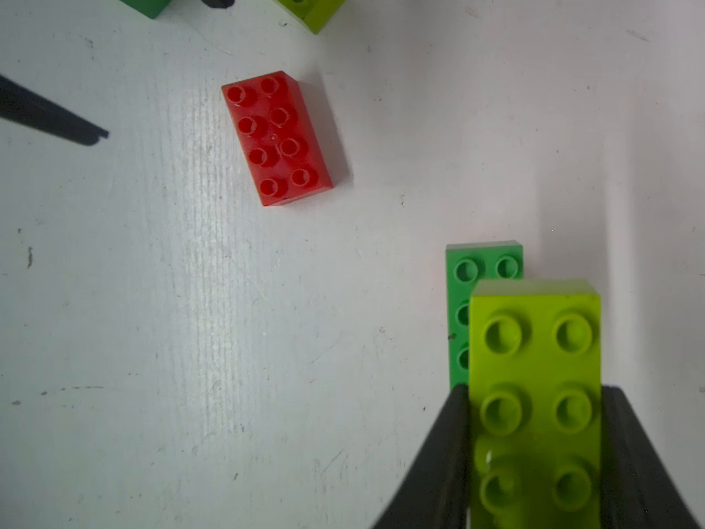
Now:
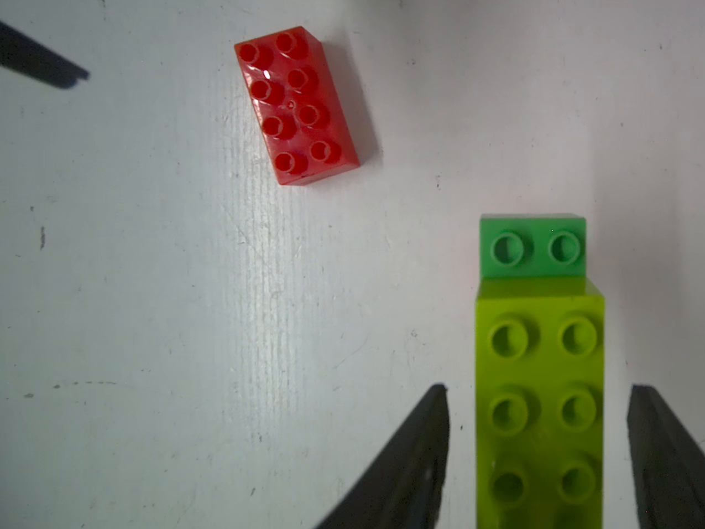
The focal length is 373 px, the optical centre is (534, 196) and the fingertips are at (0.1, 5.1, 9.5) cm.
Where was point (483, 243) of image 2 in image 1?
[448, 266]
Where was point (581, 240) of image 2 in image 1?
[519, 261]
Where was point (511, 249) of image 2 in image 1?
[469, 270]
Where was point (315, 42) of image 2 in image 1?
[294, 84]
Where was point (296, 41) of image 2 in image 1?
[278, 84]
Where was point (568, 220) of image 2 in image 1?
[509, 247]
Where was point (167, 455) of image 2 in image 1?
[154, 449]
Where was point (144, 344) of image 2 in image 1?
[130, 350]
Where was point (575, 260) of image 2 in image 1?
[515, 276]
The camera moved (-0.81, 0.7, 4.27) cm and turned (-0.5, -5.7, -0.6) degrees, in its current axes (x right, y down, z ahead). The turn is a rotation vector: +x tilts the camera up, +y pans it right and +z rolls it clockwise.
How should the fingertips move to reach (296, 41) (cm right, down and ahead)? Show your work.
In image 1: (278, 84)
Lens distortion: small
Corrected for the turn = (278, 84) rotated by (0.5, 5.7, 0.6) degrees = (330, 85)
Shift in y = 85 - 41 = 44 px
Pixels from centre = 85 - 196 = -111 px
Depth = (focal length * move down - pixels from centre * move ahead) / shift = (373 * 0.7 - (-111) * 4.27) / 44 = (261.1 - (-473.97)) / 44 = 735.07 / 44 = 16.7 cm
Right of the camera ~ -10.7 cm
Down from the camera ~ -6.5 cm
Offset = (right, down, depth) - fingertips = (-10.7, -6.5, 16.7) - (0.1, 5.1, 9.5) = (-10.8, -11.6, 7.2) cm
Between the fingers? no
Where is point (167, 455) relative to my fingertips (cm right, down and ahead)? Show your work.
In image 1: (154, 449)
Lens distortion: small
Corrected for the turn = (154, 449) rotated by (0.5, 5.7, 0.6) degrees = (222, 419)
Shift in x = 222 - 167 = 55 px
Pixels from centre = 222 - 534 = -312 px
Depth = (focal length * move right - pixels from centre * move ahead) / shift = (373 * (-0.81) - (-312) * 4.27) / 55 = (-302.13 - (-1332.24)) / 55 = 1030.11 / 55 = 18.7 cm
Right of the camera ~ -18.5 cm
Down from the camera ~ 12.2 cm
Offset = (right, down, depth) - fingertips = (-18.5, 12.2, 18.7) - (0.1, 5.1, 9.5) = (-18.6, 7.1, 9.2) cm
Between the fingers? no
